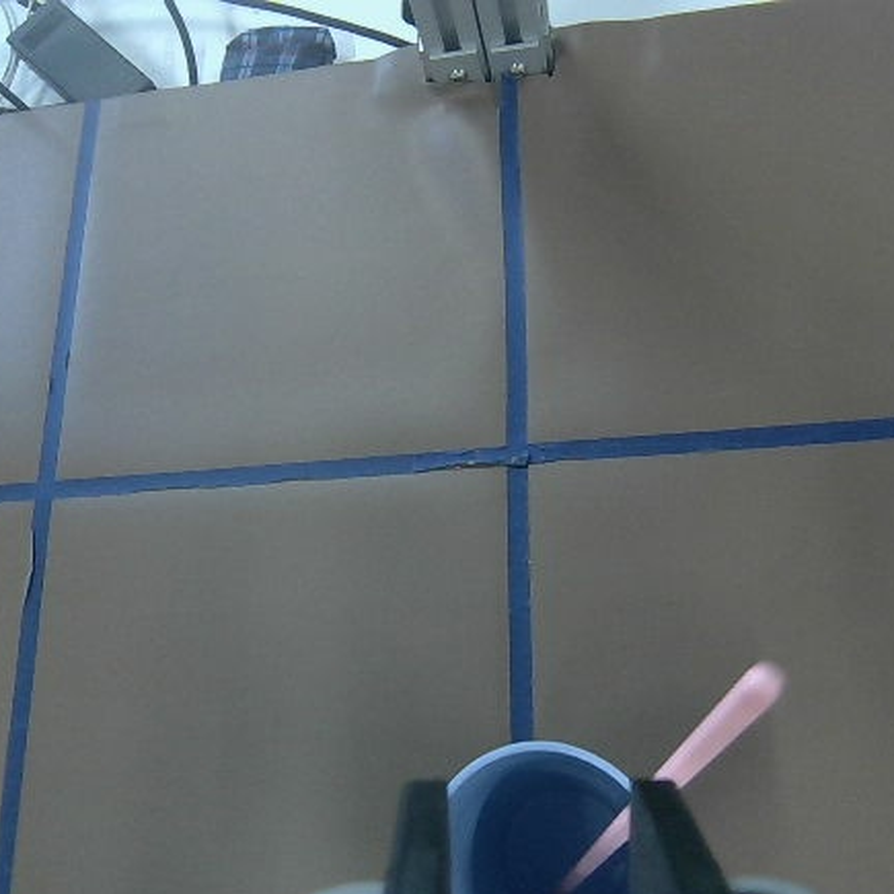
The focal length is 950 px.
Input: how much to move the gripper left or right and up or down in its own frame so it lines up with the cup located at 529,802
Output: 1.3 centimeters right; 9.1 centimeters down
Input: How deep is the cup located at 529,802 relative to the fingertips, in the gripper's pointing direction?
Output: 22.7 centimeters
